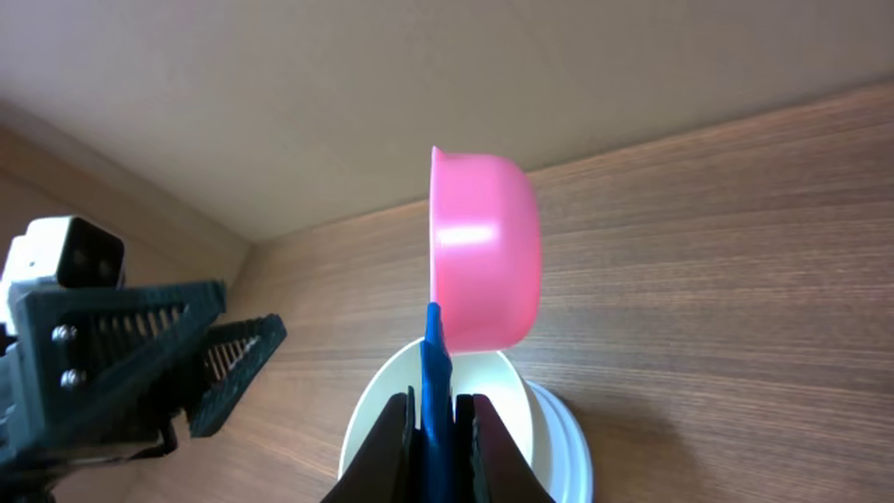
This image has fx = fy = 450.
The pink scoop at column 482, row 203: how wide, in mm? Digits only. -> 32
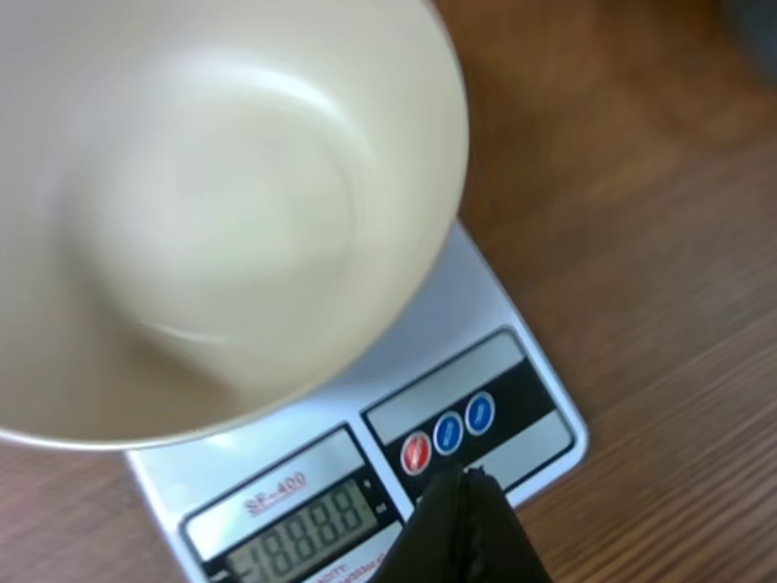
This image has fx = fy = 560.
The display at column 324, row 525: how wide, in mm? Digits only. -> 21
